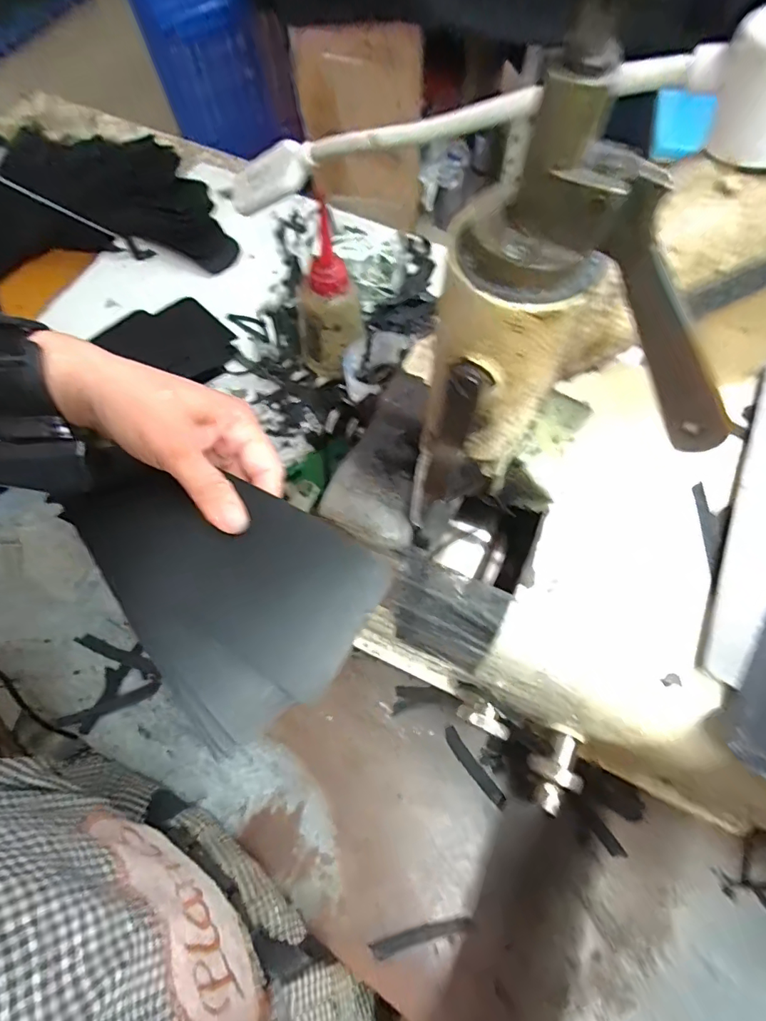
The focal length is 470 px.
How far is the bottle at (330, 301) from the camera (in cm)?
43.1
